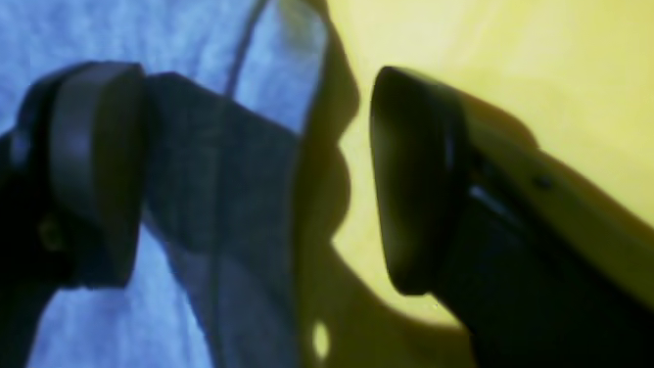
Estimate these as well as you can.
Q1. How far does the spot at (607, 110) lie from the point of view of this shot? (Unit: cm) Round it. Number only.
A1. 10

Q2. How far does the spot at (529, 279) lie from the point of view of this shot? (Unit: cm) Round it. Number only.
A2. 7

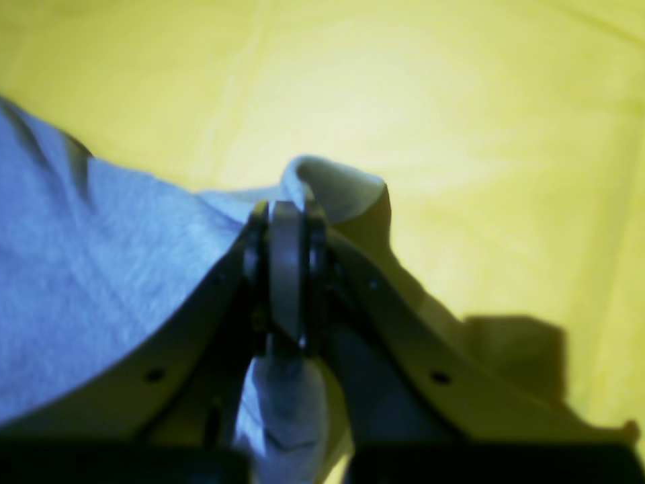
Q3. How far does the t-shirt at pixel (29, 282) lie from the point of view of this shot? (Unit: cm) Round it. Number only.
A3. 25

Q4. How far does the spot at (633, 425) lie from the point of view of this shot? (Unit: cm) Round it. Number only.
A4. 19

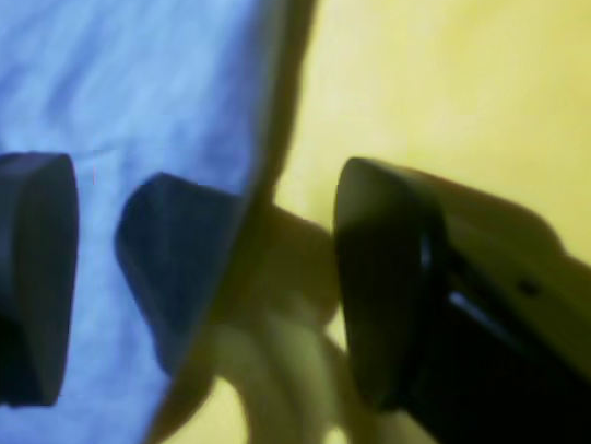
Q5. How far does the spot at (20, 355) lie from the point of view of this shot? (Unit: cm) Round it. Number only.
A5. 8

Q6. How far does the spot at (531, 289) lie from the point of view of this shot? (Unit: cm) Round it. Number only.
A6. 8

